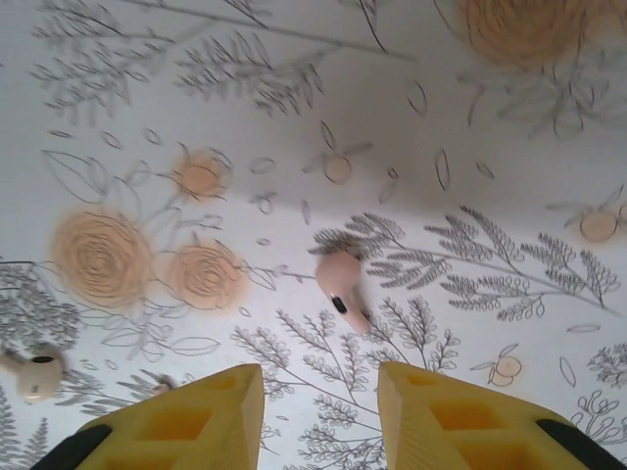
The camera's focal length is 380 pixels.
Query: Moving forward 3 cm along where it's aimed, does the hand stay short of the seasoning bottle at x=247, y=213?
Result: seasoning bottle not found
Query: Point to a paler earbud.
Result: x=34, y=376
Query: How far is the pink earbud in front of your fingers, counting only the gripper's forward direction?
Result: approximately 4.8 cm
